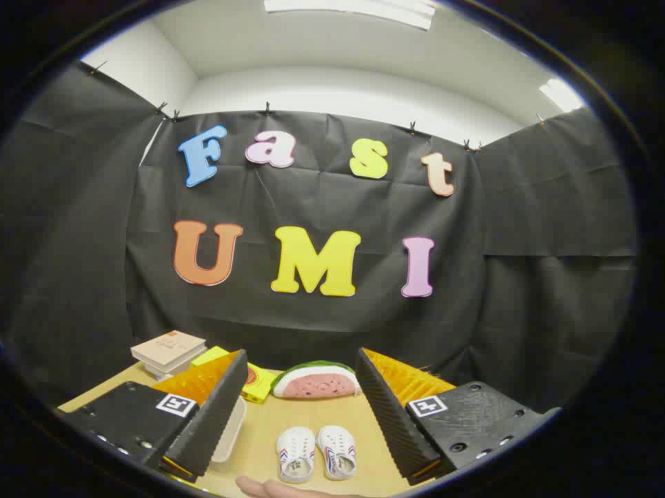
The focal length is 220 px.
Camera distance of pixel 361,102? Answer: Roughly 98.0 centimetres from the viewpoint.
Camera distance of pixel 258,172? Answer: Roughly 86.9 centimetres from the viewpoint.
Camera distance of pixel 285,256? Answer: Roughly 84.3 centimetres from the viewpoint.
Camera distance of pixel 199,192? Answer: Roughly 83.4 centimetres from the viewpoint.
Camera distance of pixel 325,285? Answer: Roughly 84.6 centimetres from the viewpoint.
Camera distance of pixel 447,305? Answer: Roughly 89.5 centimetres from the viewpoint.
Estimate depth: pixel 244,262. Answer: Pixel 244,262 sits about 82.2 centimetres away.
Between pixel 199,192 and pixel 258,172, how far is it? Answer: Around 28.3 centimetres.
